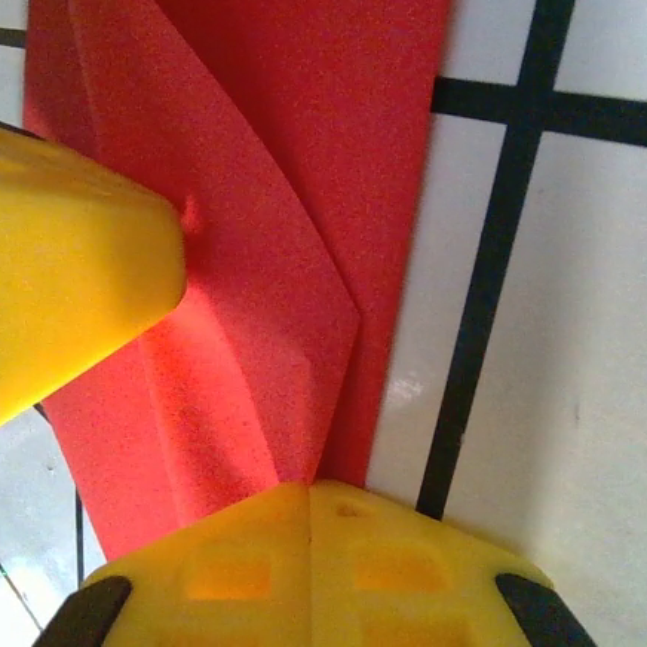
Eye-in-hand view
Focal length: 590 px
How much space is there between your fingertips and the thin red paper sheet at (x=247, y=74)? 6.8 centimeters
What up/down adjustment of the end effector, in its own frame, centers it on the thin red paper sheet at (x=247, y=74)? 6.3 centimeters up
